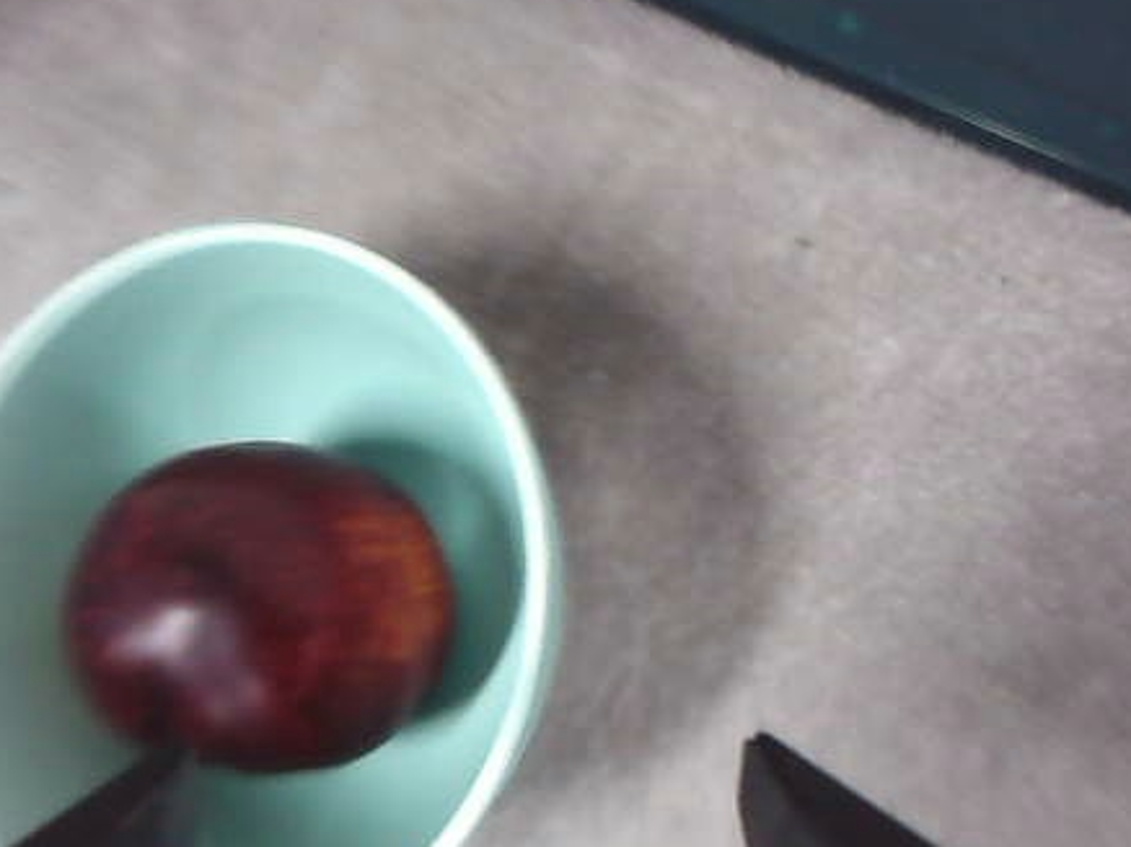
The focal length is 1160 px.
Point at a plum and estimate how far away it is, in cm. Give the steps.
Location: (260, 607)
Endpoints: (82, 555), (442, 660)
Apparent span = √((442 − 82)² + (660 − 555)²) = 375 px
Physical span ≈ 6.4 cm
Depth = focal length × physical span / apparent span = 1160 × 6.4 / 375 = 19.8 cm
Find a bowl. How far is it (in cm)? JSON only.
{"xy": [3, 553], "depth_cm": 20.9}
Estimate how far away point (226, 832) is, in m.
0.206
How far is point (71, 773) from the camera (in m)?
0.205
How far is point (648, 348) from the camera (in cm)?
22.4
